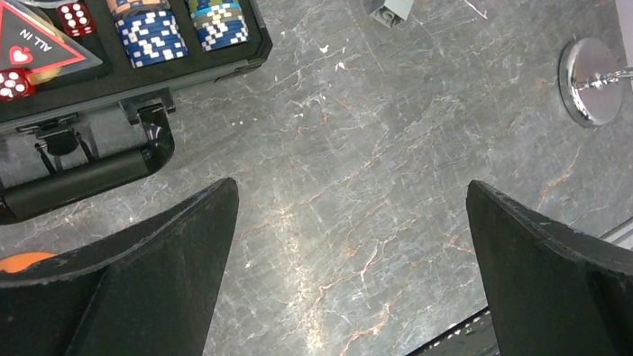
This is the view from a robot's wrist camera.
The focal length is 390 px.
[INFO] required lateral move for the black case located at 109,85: left
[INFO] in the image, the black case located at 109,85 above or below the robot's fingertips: above
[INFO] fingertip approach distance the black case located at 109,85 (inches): 4.9
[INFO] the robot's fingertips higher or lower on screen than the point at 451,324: higher
